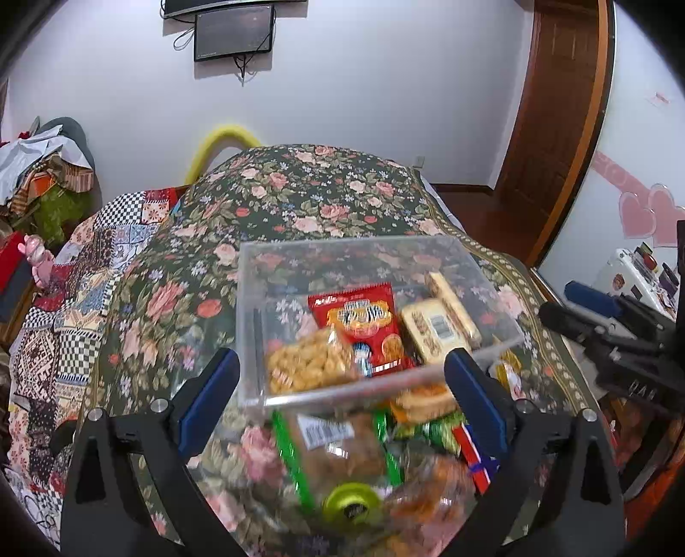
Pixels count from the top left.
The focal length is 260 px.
Q: Which is nearest the camera out of point x=433, y=173 and point x=485, y=328?
A: Point x=485, y=328 is nearer.
Q: Please give distance of point x=360, y=115 from point x=352, y=204.
A: Straight line: 113 centimetres.
Q: What is the depth value of point x=352, y=204?
A: Depth: 56 centimetres.
Q: Tell me if point x=400, y=57 is beyond 200 centimetres from the camera.
A: Nope.
Q: Measure how far point x=433, y=173 and point x=397, y=103 are from each other.
A: Just about 66 centimetres.
Q: Point x=400, y=57 to point x=376, y=291, how far?
A: It's about 158 centimetres.
Q: How far is point x=397, y=103 from where the picture was taken?
A: Maybe 135 centimetres.
